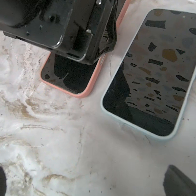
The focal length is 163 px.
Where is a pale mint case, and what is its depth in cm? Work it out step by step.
Location: (158, 69)
Opposite edges: (127, 51), (192, 83)
Apparent size = √((192 - 127)² + (83 - 51)²) = 72 px
Physical size ≈ 7.2 cm
Depth = focal length · physical size / apparent size = 163 · 7.2 / 72 = 16.3 cm
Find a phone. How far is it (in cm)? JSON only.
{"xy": [72, 76], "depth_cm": 19.6}
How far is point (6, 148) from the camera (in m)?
0.184
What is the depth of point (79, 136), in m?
0.168
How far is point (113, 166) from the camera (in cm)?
14.7
